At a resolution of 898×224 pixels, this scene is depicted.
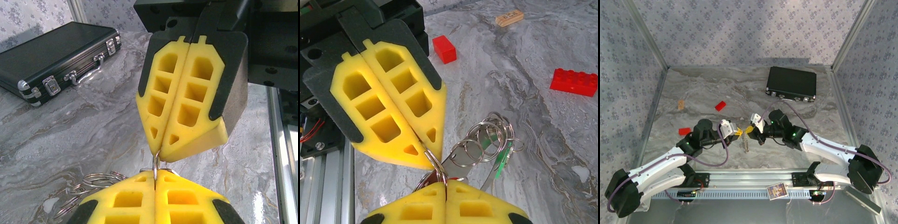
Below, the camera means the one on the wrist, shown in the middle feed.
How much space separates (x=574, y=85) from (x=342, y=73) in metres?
0.340

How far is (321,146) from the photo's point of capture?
1.037 feet

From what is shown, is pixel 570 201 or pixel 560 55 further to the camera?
pixel 560 55

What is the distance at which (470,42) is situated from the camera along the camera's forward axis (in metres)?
0.464

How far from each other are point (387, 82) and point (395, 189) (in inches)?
8.62

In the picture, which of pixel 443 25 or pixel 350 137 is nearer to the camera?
pixel 350 137

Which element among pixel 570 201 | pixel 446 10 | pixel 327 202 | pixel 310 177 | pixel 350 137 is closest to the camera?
pixel 350 137

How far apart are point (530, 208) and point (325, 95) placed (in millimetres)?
244

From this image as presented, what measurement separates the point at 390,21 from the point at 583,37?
461mm

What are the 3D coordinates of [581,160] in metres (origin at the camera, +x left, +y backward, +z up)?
(-0.173, -0.263, -0.064)

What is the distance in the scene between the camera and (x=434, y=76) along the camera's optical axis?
0.322ft

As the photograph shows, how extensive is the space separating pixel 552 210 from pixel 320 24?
274 millimetres

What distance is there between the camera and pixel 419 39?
0.145 meters

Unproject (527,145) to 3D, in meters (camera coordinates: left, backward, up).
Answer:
(-0.110, -0.285, -0.048)

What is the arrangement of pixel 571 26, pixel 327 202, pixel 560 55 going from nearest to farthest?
pixel 327 202 < pixel 560 55 < pixel 571 26

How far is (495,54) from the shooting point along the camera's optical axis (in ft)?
1.390

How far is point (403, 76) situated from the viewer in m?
0.095

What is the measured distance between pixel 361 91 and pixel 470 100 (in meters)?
0.269

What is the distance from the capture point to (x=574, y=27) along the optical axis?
1.471 feet

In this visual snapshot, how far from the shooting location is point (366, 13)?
0.094 m

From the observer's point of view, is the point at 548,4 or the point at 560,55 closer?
the point at 560,55

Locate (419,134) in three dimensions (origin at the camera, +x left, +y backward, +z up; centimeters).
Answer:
(1.3, -9.2, -1.0)

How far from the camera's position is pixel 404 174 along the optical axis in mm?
281
